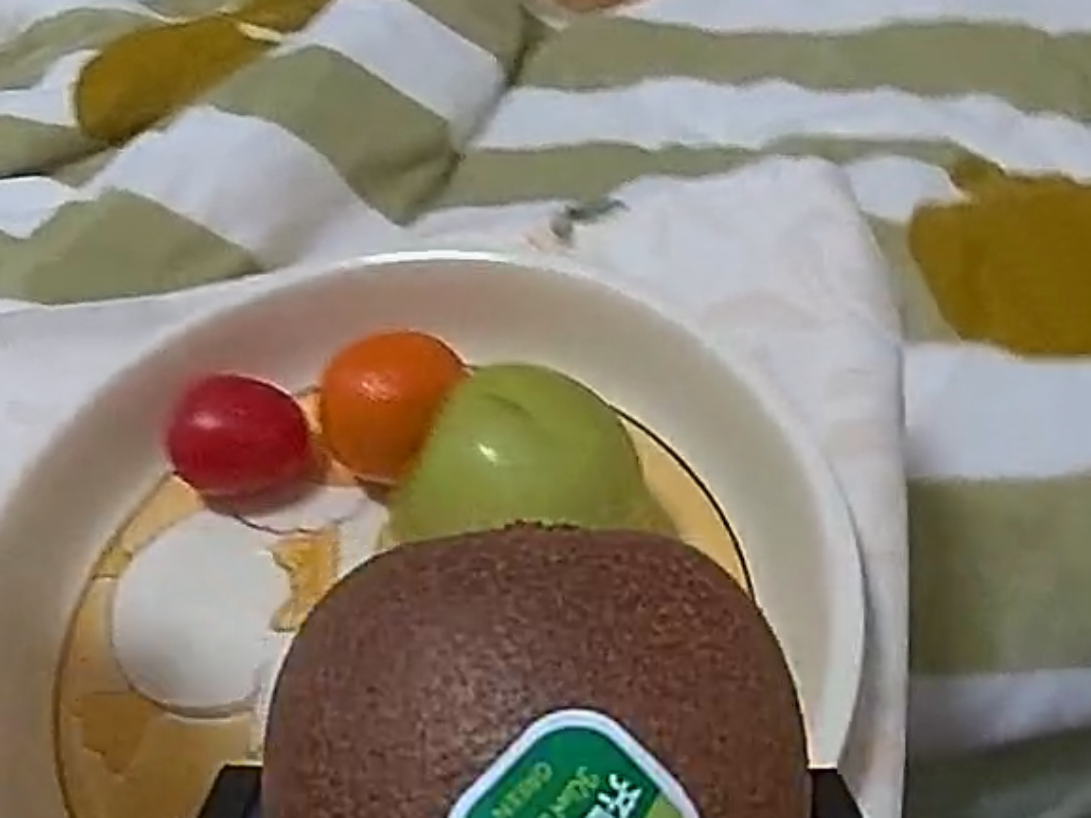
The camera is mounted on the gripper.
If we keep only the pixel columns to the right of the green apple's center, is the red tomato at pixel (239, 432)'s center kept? no
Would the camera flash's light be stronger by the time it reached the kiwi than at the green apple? yes
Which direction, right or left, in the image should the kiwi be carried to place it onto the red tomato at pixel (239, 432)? left
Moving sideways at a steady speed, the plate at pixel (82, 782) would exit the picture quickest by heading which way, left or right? left
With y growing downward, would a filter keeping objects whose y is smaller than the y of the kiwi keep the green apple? yes
